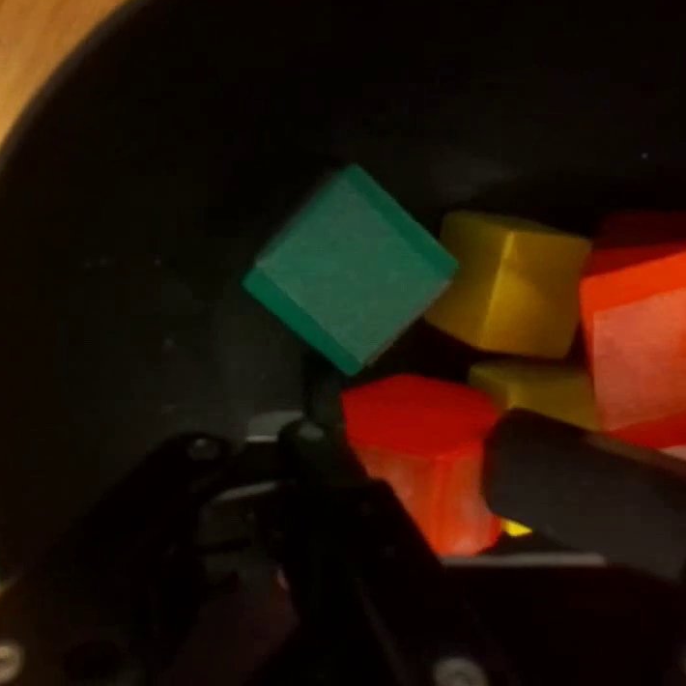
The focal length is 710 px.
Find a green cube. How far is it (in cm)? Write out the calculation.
Location: (351, 273)
Edge pixels: (292, 218), (409, 323)
Size in pixels = sqrt((409 - 292)^2 + (323 - 218)^2) = 157 px
Actual size: about 3.4 cm
Depth = focal length * actual size / size in pixels = 710 * 3.4 / 157 = 15.4 cm
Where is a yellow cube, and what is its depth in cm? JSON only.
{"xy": [505, 307], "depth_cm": 15.4}
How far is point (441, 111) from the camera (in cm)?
14.8
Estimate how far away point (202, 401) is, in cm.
17.8
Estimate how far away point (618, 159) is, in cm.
14.7
